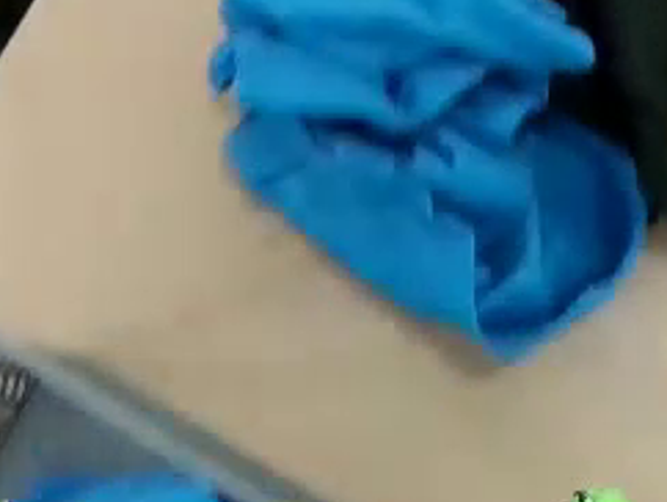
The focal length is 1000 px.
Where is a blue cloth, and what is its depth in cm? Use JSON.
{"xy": [390, 53], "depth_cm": 39.0}
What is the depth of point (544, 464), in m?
0.47
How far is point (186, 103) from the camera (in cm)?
51.5
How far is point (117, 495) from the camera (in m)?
0.42
